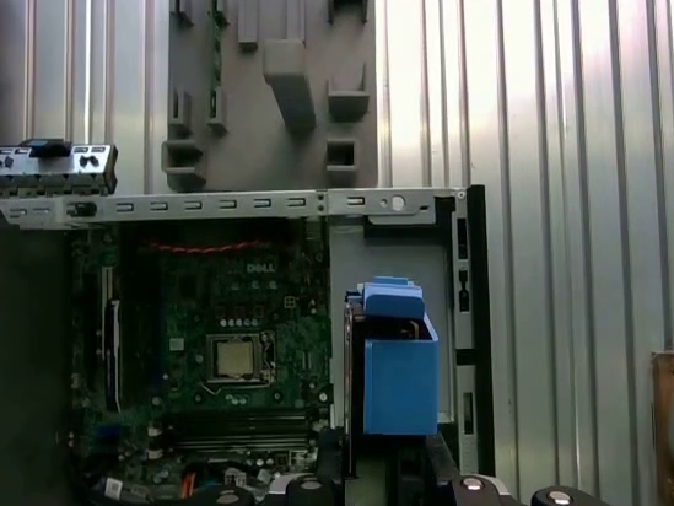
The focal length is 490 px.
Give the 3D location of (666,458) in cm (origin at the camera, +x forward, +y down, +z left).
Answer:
(45.5, 20.0, -32.0)

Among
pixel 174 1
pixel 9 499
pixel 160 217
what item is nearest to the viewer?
pixel 160 217

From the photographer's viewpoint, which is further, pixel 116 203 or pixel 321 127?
pixel 321 127

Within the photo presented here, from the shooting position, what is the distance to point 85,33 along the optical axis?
50.0 centimetres

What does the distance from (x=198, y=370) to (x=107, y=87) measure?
0.298 m

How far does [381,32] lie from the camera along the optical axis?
495mm

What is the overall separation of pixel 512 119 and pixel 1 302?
479 millimetres

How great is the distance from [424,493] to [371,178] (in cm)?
37.8

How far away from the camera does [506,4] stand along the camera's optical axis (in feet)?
1.622

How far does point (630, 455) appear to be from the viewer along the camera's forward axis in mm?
465

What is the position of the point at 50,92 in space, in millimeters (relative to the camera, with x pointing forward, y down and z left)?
(498, -162, 289)

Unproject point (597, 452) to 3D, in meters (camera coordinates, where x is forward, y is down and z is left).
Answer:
(0.466, 0.197, -0.257)

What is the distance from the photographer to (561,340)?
0.473 meters

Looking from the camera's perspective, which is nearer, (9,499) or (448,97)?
(9,499)

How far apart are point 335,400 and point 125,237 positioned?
0.756 ft

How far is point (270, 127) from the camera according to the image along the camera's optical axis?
483 millimetres

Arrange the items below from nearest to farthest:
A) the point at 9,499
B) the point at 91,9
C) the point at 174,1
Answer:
the point at 9,499
the point at 174,1
the point at 91,9

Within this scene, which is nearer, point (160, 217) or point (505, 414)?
point (160, 217)

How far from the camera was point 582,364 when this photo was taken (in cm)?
47.1

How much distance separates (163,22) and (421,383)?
499 millimetres

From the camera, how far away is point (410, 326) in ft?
0.452

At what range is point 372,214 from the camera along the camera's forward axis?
309mm

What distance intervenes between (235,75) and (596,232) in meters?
0.394
